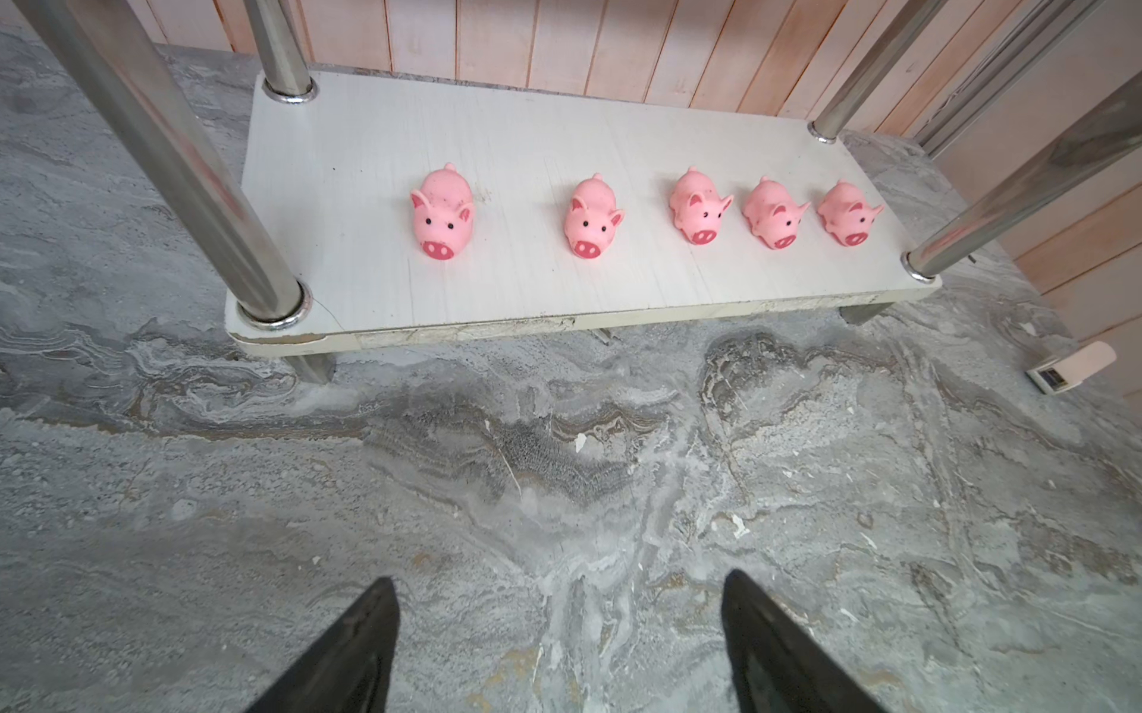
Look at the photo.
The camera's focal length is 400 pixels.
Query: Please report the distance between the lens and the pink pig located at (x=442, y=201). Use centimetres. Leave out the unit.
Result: 20.9
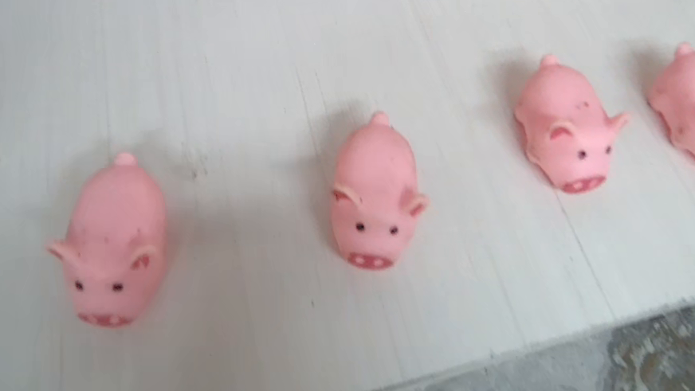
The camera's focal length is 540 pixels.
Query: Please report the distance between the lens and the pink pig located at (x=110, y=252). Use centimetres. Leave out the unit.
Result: 16.1
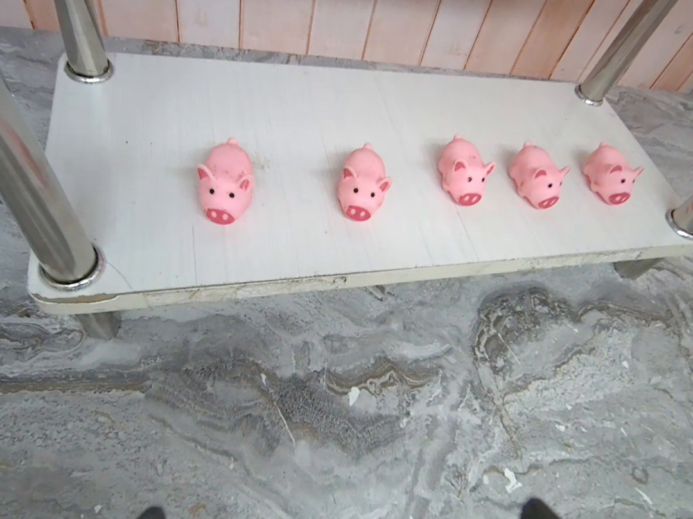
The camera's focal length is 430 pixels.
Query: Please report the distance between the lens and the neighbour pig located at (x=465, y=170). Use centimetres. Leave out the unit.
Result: 30.0
